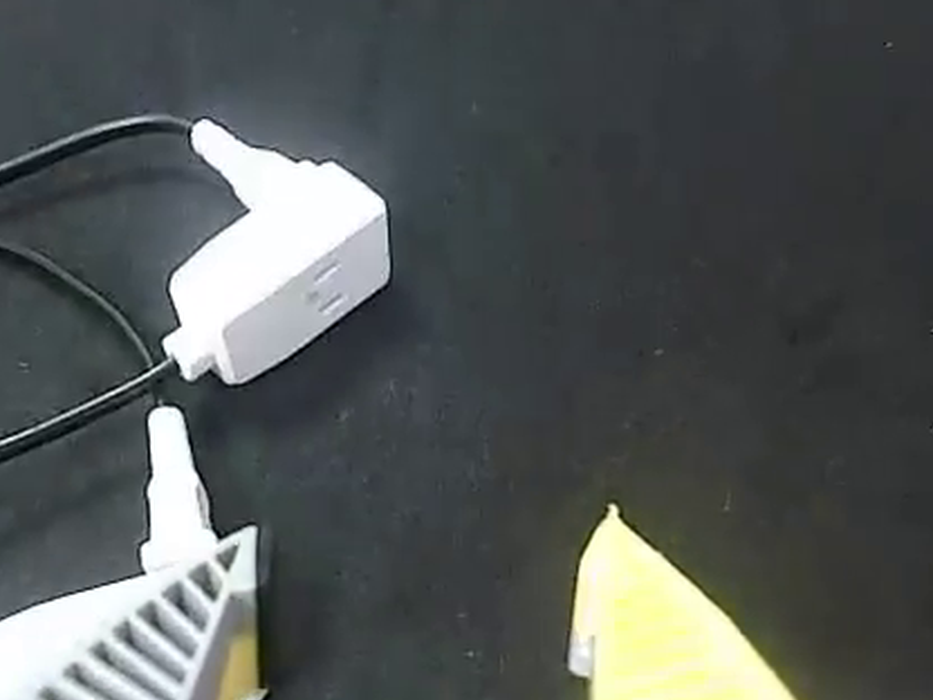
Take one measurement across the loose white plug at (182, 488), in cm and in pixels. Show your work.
True size ≈ 1.3 cm
Opposite edges: (145, 487), (206, 490)
Size in pixels = √((206 - 145)² + (490 - 487)²) = 61 px
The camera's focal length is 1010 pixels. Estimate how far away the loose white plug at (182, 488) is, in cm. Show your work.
Depth = focal length × true size / size in pixels = 1010 × 1.3 / 61 = 21.5 cm
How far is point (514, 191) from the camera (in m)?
0.263
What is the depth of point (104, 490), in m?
0.234
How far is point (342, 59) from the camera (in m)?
0.293
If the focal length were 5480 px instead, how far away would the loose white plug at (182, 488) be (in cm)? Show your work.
Depth = focal length × true size / size in pixels = 5480 × 1.3 / 61 = 116.8 cm
